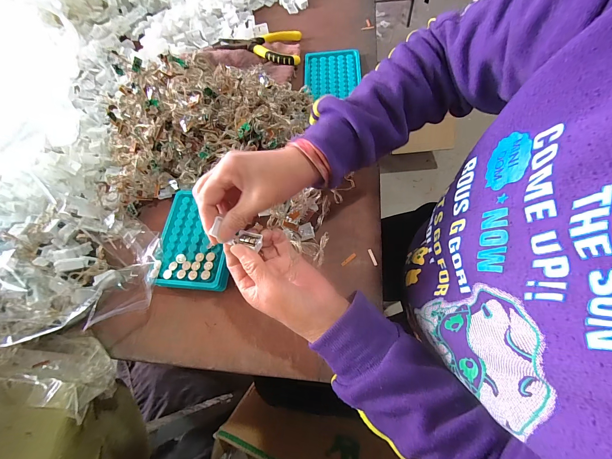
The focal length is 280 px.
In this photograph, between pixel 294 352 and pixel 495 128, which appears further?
pixel 294 352

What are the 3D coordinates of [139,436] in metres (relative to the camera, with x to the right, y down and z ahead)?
(-0.240, 0.298, 0.396)

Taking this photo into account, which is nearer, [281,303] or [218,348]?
[281,303]

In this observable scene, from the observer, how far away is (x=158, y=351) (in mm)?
330

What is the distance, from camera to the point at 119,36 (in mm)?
598

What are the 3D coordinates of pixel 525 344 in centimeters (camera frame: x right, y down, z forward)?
(13.6, 7.1, 17.0)

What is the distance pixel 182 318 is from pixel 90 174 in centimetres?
29.3

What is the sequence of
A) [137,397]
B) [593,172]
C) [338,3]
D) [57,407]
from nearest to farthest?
[593,172] → [57,407] → [338,3] → [137,397]

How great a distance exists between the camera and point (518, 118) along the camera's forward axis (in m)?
0.219

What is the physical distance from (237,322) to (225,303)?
0.028 meters

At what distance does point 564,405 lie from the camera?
0.515 feet

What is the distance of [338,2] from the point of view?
57.9cm

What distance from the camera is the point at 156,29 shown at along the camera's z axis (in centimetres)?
56.8

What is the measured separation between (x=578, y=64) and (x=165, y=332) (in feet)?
1.460

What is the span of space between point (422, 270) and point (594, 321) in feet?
0.639

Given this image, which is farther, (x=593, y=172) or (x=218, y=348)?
(x=218, y=348)

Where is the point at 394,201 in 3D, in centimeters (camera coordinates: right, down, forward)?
(37.9, -11.9, 117.6)

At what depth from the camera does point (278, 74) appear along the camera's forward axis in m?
0.486

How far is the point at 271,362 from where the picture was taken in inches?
11.99

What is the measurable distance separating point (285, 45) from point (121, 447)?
2.216ft

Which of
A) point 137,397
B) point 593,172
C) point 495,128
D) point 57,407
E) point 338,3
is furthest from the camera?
point 137,397

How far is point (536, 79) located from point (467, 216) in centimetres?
11.1

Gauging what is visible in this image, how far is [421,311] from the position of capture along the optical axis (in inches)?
11.41
